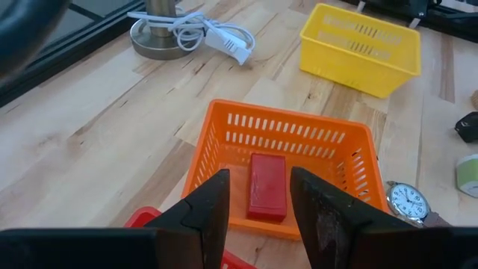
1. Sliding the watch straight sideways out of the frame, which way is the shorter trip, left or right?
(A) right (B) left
A
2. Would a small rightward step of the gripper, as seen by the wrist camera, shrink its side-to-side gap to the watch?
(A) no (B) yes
B
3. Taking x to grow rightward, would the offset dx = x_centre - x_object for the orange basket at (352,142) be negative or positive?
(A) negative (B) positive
A
